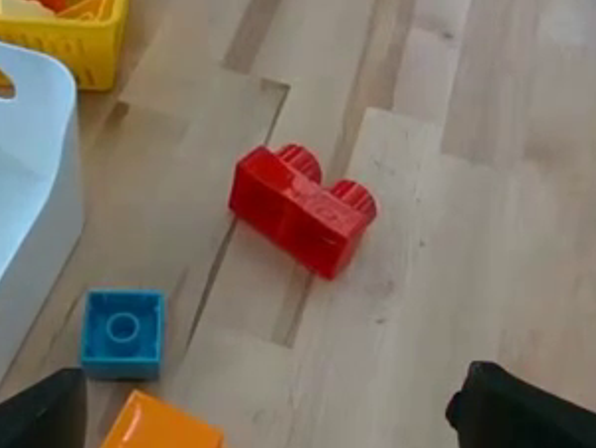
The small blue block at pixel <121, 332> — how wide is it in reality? About 3.2 centimeters, judging by the image.
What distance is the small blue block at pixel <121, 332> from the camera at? 26.7 centimeters or so.
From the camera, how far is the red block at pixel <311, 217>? That's 28.1 centimeters.
